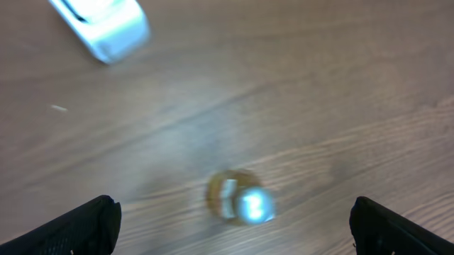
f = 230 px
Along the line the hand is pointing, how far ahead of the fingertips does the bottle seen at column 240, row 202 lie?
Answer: 8.0 cm.
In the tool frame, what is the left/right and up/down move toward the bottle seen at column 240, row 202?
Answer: Aligning the claw with the bottle seen at column 240, row 202 in the gripper frame takes 1.1 cm to the right and 7.4 cm down.
